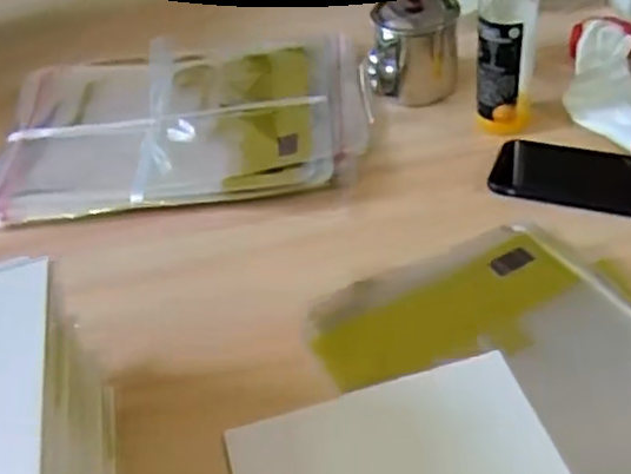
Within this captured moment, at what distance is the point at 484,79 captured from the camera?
733 millimetres

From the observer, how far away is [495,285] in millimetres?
627

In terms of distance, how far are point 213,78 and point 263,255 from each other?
0.269 metres

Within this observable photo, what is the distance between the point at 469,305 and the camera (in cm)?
61.3

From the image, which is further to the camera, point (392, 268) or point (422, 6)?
point (422, 6)

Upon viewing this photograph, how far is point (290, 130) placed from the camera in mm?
764

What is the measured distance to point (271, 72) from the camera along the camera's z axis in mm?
859

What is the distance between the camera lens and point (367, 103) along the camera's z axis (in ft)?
2.608

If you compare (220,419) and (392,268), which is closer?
(220,419)

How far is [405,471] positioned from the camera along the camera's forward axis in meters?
0.506

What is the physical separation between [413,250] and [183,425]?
0.789 feet

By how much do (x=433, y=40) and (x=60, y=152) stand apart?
1.276 ft

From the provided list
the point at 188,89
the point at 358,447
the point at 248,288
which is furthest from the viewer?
the point at 188,89

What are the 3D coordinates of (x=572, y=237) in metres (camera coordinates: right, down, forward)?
(0.213, 0.000, 0.663)

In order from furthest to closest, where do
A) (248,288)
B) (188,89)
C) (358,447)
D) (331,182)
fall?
(188,89), (331,182), (248,288), (358,447)

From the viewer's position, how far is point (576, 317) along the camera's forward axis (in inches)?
23.19

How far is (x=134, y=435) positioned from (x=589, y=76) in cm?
53.3

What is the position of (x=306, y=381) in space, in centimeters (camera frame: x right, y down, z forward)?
(-0.7, 10.8, 59.1)

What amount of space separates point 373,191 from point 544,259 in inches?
6.60

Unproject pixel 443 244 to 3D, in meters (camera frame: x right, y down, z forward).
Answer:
(0.108, 0.006, 0.670)

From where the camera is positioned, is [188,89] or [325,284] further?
[188,89]

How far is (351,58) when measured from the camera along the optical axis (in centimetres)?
87.7

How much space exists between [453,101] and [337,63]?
135 mm
